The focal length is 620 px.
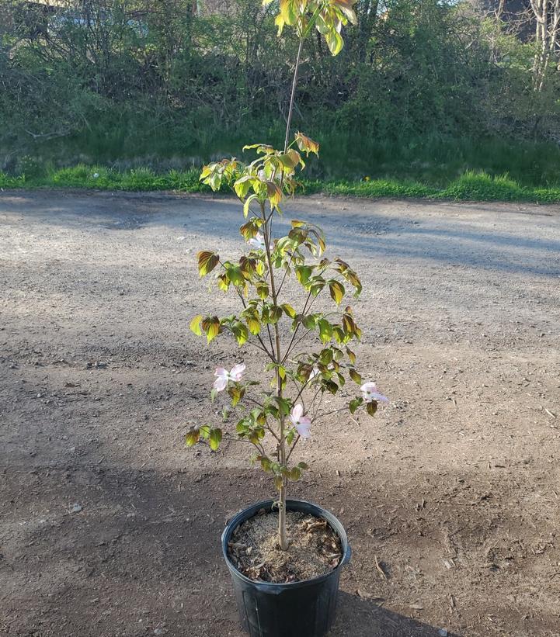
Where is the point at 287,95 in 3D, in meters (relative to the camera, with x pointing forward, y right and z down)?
(11.76, 0.15, -4.27)

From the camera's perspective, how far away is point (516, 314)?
5609 mm

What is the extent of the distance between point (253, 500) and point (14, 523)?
4.09 ft

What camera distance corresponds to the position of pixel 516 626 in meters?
2.67

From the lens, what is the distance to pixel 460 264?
6812 millimetres

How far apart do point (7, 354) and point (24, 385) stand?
1.78 feet

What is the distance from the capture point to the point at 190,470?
11.8 ft

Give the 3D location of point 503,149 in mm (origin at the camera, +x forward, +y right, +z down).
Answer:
(11039, 4013, -3038)

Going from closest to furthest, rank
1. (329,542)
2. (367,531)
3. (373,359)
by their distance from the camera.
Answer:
(329,542) → (367,531) → (373,359)

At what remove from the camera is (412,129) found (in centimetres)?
1154

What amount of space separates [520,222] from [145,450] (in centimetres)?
659

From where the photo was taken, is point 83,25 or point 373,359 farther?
point 83,25

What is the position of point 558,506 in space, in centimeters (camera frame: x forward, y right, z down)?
(334, 151, 102)

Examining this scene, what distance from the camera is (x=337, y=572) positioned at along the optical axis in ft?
7.95

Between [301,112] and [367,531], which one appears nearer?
[367,531]

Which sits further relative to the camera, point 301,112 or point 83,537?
point 301,112

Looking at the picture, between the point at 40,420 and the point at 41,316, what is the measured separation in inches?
69.1

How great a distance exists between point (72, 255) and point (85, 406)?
3400mm

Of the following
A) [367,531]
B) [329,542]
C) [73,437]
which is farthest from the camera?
[73,437]

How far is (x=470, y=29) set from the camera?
38.2 ft

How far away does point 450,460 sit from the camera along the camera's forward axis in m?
3.67

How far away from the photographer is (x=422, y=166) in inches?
425

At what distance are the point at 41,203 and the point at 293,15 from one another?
8.18 meters
